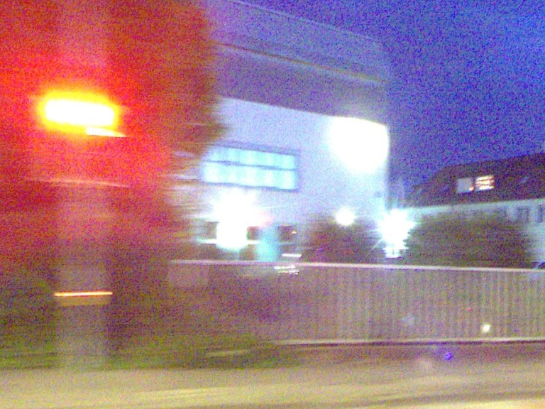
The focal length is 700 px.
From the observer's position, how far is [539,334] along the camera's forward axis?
452 inches

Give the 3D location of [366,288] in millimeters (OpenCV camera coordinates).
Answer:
(1763, 1511, 13071)

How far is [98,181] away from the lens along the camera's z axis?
8603 millimetres

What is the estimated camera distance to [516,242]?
44.9ft

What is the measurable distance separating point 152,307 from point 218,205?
22961 millimetres

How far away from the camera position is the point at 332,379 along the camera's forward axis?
9.23 metres

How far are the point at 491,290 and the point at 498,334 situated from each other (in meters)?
0.88

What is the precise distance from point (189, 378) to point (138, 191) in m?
5.60

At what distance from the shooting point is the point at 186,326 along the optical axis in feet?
34.4

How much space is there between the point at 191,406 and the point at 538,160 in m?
58.4

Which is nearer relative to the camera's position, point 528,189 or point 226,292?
point 226,292

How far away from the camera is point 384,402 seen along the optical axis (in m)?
8.23

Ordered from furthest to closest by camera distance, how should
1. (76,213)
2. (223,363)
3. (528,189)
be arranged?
(528,189) > (76,213) > (223,363)

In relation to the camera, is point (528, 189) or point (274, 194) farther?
point (528, 189)

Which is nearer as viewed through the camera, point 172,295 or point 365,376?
point 365,376

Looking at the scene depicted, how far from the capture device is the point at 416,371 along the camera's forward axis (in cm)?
988

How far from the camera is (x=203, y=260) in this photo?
1066cm

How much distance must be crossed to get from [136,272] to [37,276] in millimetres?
1266

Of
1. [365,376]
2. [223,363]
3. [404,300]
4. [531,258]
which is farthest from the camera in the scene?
[531,258]

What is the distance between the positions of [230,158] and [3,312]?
30610mm

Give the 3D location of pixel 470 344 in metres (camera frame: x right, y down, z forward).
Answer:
(3.24, 2.19, 11.08)

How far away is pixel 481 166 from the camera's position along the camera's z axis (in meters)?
63.5

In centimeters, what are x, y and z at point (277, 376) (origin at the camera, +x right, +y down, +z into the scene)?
(6, 224, 951)
